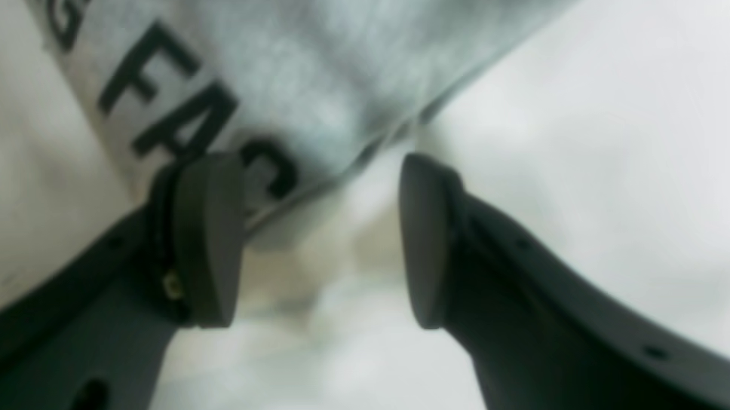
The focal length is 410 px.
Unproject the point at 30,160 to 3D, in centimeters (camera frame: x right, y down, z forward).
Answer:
(-15.1, -2.0, 17.0)

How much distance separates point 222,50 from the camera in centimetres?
13.5

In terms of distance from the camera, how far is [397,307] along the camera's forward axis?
0.507 feet

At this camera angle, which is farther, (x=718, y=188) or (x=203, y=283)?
(x=718, y=188)

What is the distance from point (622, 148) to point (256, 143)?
0.393 ft

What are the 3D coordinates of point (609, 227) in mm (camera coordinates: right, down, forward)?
(79, 7, 144)

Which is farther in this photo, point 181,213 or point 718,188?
point 718,188

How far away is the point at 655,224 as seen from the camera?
142mm

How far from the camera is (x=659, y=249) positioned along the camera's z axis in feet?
0.467

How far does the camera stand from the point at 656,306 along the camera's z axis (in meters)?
0.144

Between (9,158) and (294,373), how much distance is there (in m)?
0.161

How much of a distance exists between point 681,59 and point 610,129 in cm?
2.8

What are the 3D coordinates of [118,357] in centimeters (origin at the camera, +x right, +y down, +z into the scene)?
(-4.3, 2.6, 6.7)

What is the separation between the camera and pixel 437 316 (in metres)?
0.092

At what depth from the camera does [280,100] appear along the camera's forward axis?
0.137 m

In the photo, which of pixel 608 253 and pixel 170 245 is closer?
pixel 170 245

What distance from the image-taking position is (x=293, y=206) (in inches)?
5.96

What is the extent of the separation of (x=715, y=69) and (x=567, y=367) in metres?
0.125

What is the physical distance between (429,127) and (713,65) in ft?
0.280

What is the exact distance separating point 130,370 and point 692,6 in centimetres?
17.9

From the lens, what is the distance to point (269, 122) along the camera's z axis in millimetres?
139
